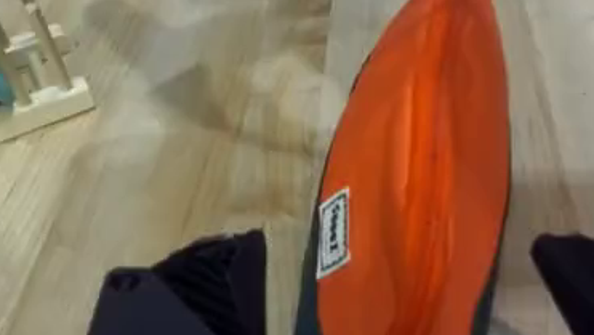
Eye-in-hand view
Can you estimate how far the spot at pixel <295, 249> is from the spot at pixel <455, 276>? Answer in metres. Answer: approx 0.113 metres
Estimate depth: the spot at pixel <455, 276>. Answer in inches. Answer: Close to 7.6 inches.
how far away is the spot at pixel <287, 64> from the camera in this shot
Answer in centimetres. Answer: 39.1 centimetres or so.
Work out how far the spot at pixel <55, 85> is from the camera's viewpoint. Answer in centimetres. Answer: It's roughly 35.8 centimetres from the lens.
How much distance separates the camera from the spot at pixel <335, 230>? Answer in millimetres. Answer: It's 233 millimetres away.
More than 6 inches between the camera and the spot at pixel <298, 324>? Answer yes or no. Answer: Yes
